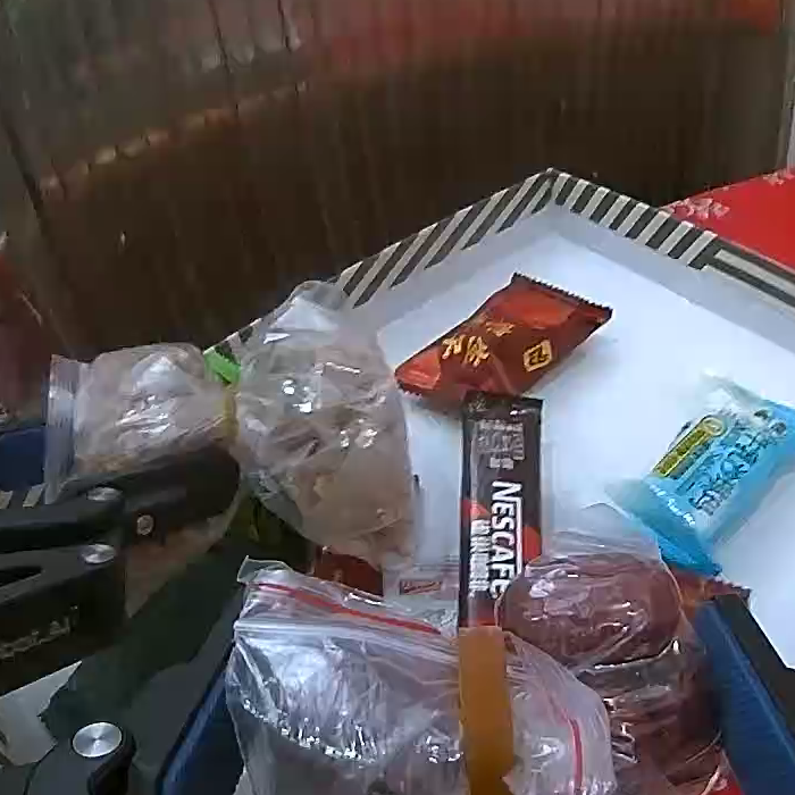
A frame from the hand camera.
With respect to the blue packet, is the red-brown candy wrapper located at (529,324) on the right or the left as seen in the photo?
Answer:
Left
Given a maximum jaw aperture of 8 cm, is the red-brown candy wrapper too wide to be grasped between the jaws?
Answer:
No
